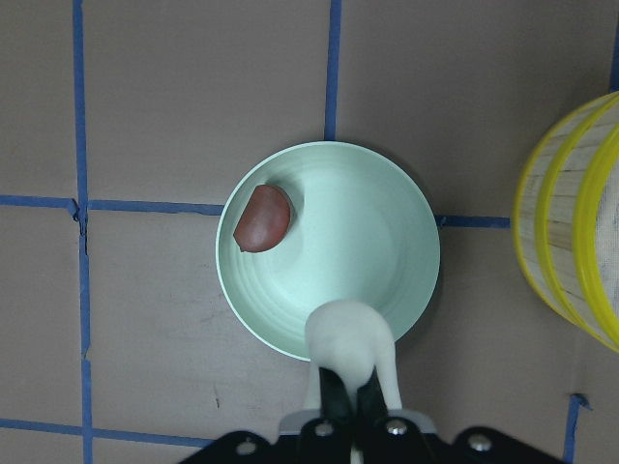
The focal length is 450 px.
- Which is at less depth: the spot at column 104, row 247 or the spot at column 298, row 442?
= spot at column 298, row 442
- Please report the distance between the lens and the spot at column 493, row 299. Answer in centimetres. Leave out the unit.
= 41.2
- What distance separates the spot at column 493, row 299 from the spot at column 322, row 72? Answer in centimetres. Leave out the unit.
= 25.8
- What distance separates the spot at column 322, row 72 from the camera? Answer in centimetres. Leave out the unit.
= 40.0
